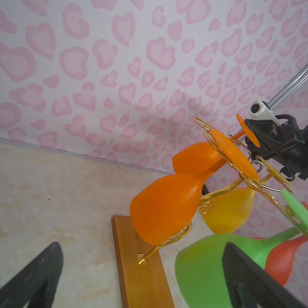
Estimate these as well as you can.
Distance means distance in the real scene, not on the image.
[INFO] point <113, 37> / point <134, 90> distance: 0.145 m.
[INFO] further back: point <73, 112> or point <96, 279>: Point <73, 112>.
[INFO] distance camera to point <86, 286>: 0.324 m.
[INFO] point <113, 37> camera distance: 0.403 m.
[INFO] point <23, 158> distance from viewpoint: 0.416 m.
